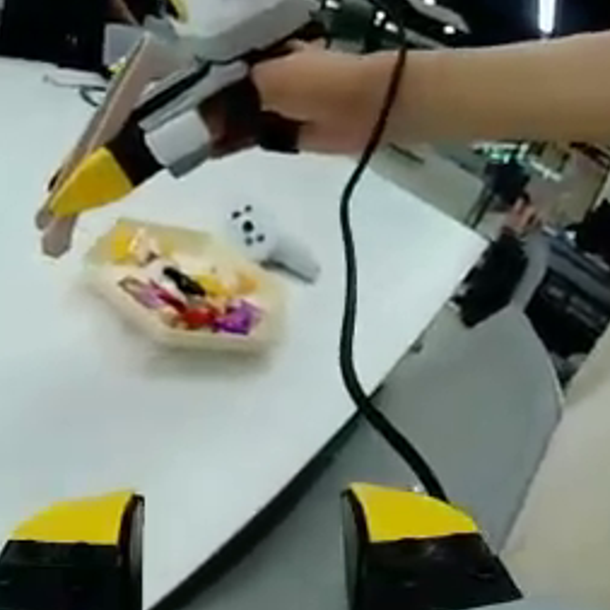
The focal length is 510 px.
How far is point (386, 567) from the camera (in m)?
0.073
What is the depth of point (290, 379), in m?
0.462
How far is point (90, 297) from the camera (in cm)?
45.0
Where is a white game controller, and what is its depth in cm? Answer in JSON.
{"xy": [256, 230], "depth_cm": 65.7}
